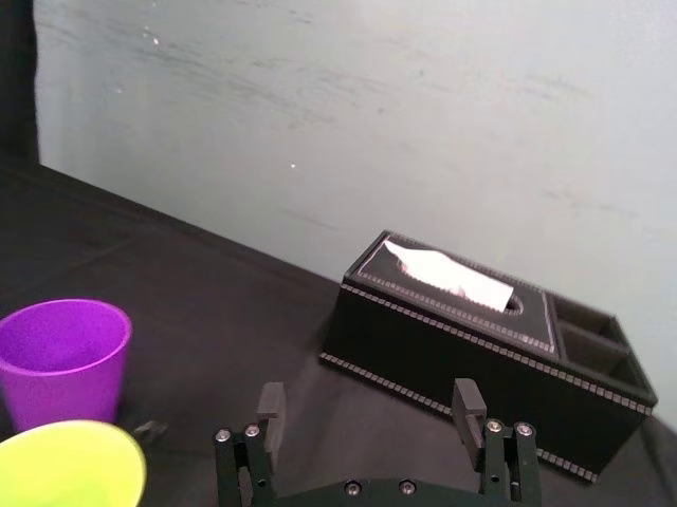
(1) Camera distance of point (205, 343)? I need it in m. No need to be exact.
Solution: I'd say 0.36 m.
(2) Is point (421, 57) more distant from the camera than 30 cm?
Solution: Yes.
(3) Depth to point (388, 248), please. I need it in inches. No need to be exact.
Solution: 15 in, roughly.
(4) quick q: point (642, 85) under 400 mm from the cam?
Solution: No.
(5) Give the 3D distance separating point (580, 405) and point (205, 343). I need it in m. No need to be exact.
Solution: It's about 0.30 m.
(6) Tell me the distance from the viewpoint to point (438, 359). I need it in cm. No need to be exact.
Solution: Somewhere near 33 cm.
